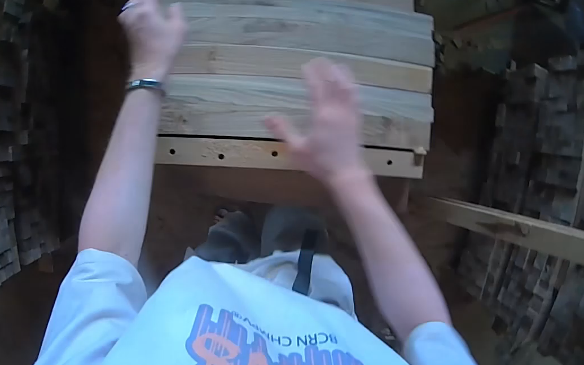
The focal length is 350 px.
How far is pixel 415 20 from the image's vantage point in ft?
1.641

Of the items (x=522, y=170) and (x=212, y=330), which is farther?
(x=522, y=170)

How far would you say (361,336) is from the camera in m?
0.360

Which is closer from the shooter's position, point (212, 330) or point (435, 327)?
point (212, 330)

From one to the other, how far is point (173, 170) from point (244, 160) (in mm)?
822

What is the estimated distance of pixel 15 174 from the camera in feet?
2.760

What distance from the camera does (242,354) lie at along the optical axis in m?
0.259

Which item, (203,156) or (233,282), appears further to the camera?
(203,156)

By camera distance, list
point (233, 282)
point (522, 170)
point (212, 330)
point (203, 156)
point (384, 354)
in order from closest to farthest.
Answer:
point (212, 330)
point (384, 354)
point (233, 282)
point (203, 156)
point (522, 170)

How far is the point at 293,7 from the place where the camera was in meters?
0.487

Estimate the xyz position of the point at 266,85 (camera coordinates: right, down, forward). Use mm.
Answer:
(-37, -145, 506)

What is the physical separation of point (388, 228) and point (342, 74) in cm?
21.2

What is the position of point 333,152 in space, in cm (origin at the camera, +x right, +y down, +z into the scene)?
(5.1, -3.8, 43.2)

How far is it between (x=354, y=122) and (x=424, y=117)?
0.516 ft

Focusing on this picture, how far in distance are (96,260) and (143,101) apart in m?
0.179

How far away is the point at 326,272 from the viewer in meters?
0.555

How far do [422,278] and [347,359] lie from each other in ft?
0.510

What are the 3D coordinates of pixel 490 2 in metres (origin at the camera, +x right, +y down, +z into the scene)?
(0.993, -0.866, 1.323)

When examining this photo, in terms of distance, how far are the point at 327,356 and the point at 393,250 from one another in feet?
0.541

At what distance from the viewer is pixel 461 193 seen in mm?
1318

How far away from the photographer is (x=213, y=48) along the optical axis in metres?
0.483

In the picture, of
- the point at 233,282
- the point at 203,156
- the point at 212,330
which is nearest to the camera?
the point at 212,330

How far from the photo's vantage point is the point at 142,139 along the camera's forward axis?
355mm
